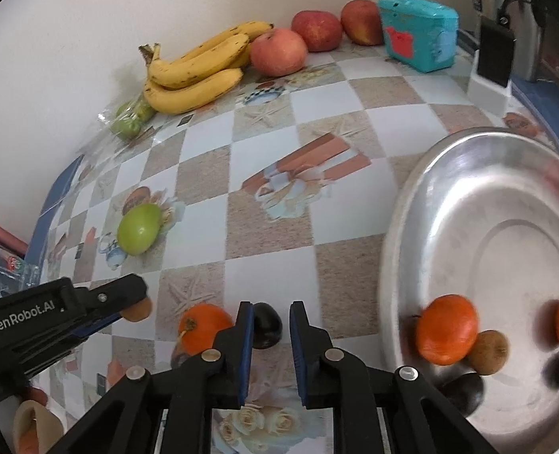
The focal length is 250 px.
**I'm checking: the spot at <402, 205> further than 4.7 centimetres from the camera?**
Yes

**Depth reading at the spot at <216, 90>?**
I'd estimate 27.8 centimetres.

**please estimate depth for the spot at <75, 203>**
The camera is 32.9 centimetres from the spot at <75, 203>.

